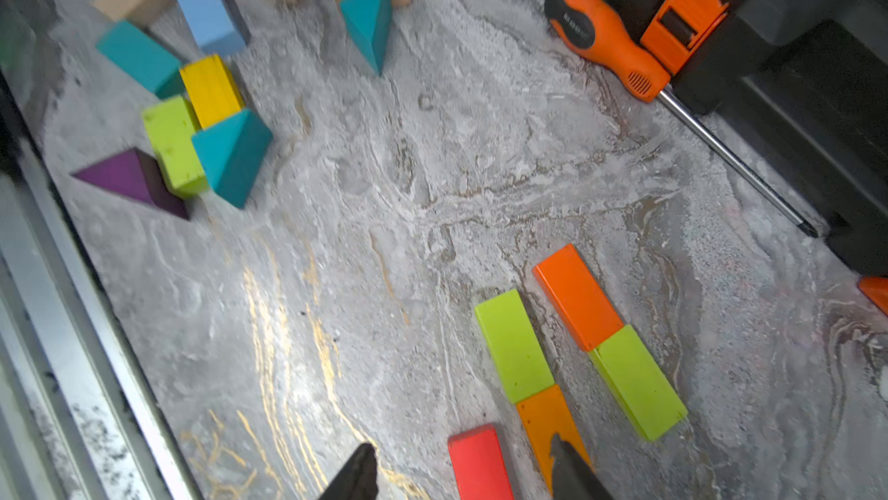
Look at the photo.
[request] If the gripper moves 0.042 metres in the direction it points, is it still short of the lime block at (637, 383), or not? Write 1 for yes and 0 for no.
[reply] 1
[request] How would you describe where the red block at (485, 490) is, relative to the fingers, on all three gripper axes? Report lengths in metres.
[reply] Right 0.009 metres, down 0.104 metres, forward 0.059 metres
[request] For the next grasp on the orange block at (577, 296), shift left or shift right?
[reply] Right
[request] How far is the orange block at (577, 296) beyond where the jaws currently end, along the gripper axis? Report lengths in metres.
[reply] 0.126 metres
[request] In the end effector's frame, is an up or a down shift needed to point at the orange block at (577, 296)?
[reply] Down
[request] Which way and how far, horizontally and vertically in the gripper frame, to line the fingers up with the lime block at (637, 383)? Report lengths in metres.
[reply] Right 0.104 metres, down 0.063 metres
